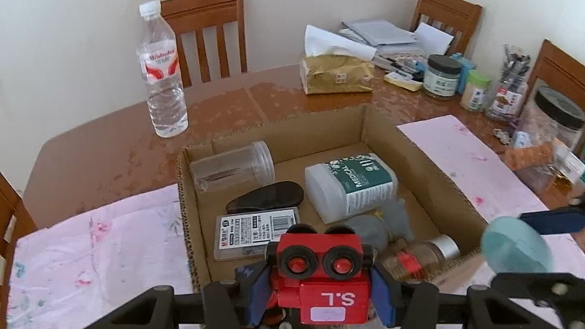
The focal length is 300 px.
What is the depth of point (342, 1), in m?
1.170
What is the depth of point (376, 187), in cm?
29.4
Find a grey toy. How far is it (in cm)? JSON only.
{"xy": [374, 228], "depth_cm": 25.5}
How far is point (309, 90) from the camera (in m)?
0.525
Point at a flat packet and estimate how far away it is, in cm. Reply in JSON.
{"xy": [255, 231], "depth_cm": 28.6}
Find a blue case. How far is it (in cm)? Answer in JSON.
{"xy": [514, 243], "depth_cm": 15.0}
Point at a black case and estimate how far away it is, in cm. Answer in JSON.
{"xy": [266, 197], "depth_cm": 32.4}
